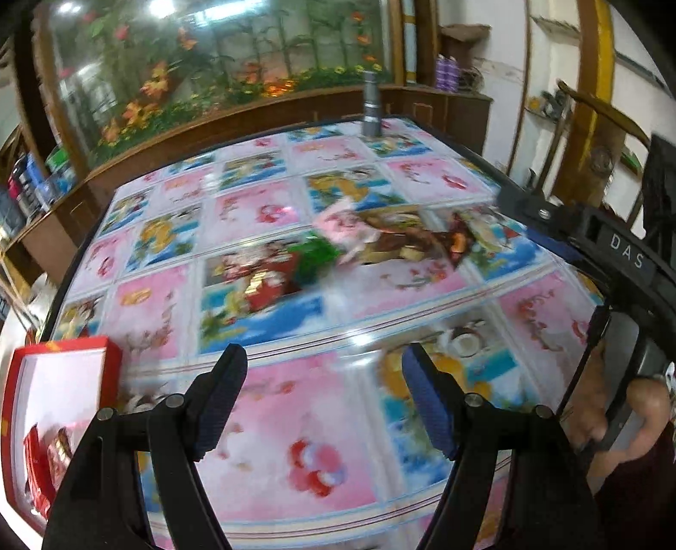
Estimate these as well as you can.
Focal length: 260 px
Which one's nearer, the table at pixel [295, 424] or point [477, 188]?
=> table at pixel [295, 424]
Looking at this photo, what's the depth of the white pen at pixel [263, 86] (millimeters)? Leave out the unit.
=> Not visible.
